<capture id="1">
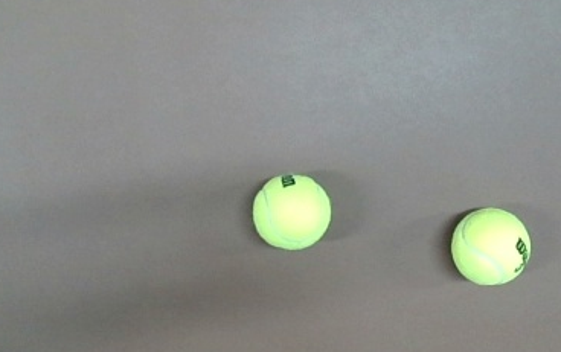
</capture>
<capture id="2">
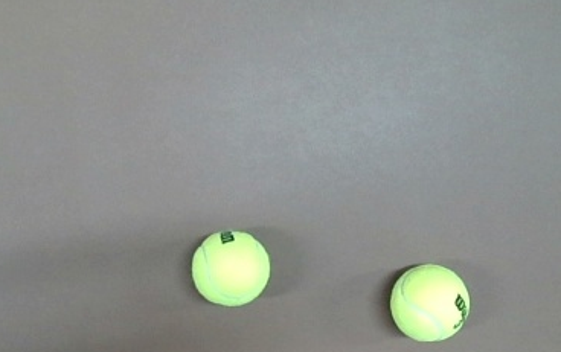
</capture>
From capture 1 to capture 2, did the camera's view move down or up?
up
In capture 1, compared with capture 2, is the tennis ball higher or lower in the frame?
higher
